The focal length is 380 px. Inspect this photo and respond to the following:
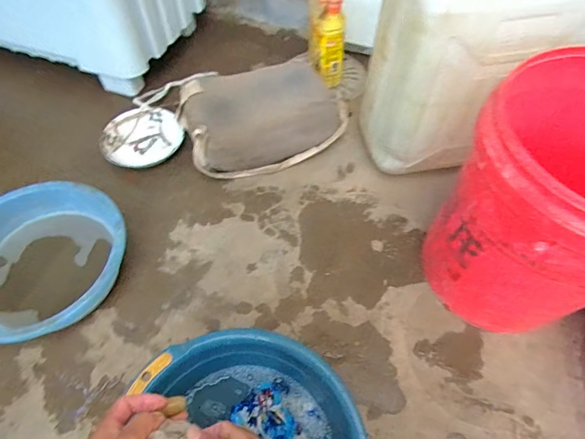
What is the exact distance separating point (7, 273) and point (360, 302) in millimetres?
689

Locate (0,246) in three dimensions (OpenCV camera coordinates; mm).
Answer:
(-598, 57, 768)

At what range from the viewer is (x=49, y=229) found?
83.2 cm

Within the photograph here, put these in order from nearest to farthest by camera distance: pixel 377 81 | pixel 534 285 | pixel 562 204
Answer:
pixel 562 204, pixel 534 285, pixel 377 81

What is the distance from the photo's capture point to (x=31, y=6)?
35.58 inches

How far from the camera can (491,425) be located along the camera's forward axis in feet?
2.017

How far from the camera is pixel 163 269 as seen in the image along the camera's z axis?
76.6 centimetres

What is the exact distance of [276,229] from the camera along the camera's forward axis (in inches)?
32.28

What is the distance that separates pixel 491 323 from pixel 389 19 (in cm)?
55.4

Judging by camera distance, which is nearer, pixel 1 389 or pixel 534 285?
pixel 534 285

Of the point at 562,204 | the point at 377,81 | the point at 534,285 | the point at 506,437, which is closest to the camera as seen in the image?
the point at 562,204

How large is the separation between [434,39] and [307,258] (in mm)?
435

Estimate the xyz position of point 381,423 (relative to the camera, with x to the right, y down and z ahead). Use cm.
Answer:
(14.6, 33.7, 61.8)

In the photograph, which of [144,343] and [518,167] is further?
[144,343]

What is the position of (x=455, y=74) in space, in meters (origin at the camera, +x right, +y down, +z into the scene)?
(0.269, -0.238, 0.658)

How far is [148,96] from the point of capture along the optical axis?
40.64 inches

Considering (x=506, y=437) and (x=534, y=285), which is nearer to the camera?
(x=534, y=285)

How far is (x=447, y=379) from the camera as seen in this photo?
65.2 centimetres

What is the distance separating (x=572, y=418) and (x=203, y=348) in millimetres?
607

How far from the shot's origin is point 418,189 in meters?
0.869

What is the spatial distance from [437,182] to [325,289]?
36.2cm

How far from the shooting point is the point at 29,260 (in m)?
0.727

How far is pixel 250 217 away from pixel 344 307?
0.919ft
